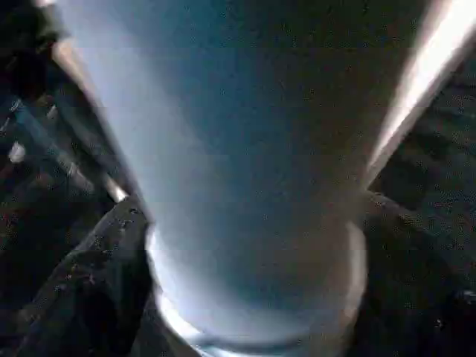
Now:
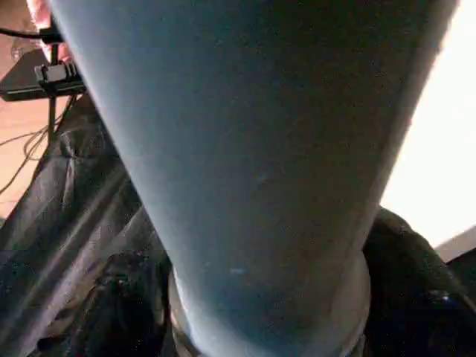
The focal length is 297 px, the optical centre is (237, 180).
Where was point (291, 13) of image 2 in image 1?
on the gripper
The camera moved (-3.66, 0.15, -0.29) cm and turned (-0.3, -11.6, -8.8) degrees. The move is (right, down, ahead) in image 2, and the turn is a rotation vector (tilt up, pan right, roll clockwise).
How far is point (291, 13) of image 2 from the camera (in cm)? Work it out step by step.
Same point in image 1: it moves with the camera, so can't triangulate
Depth by eye ≈ 3.2 cm
